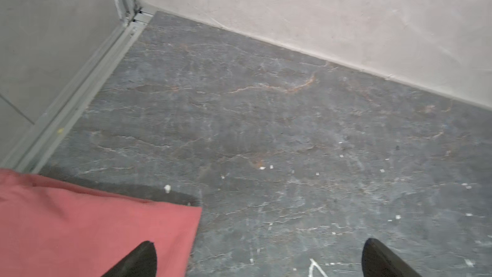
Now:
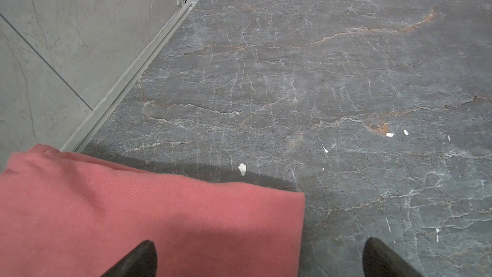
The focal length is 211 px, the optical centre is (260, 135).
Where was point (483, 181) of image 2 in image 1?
[300, 197]
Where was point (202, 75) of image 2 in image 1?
[141, 111]
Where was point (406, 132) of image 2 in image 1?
[271, 167]
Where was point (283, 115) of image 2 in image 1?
[199, 151]
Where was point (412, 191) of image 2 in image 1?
[264, 203]
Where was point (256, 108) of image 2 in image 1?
[181, 144]
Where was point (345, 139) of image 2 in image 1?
[236, 170]
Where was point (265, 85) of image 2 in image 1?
[190, 125]
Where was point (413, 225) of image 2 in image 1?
[260, 222]
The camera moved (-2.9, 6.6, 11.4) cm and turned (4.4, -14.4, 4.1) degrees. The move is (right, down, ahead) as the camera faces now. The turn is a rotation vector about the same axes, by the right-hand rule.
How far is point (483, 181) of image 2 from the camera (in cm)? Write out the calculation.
In image 1: (300, 197)
Lens distortion: small
With the camera's turn undone = (300, 197) rotated by (-4.4, 14.4, -4.1) degrees = (367, 216)
Shift in x = 367 - 483 = -116 px
Pixels from centre = 367 - 260 = 107 px
Depth = (focal length × move right - pixels from centre × move ahead) / shift = (211 × (-2.9) - 107 × 11.4) / (-116) = (-611.9 - 1219.8) / (-116) = -1831.7 / (-116) = 15.8 cm
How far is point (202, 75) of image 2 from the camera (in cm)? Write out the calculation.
In image 1: (141, 111)
Lens distortion: small
With the camera's turn undone = (141, 111) rotated by (-4.4, 14.4, -4.1) degrees = (203, 135)
Shift in y = 135 - 75 = 60 px
Pixels from centre = 135 - 135 = 0 px
Depth = (focal length × move down - pixels from centre × move ahead) / shift = (211 × 6.6 - 0 × 11.4) / 60 = (1392.6 - 0) / 60 = 1392.6 / 60 = 23.2 cm
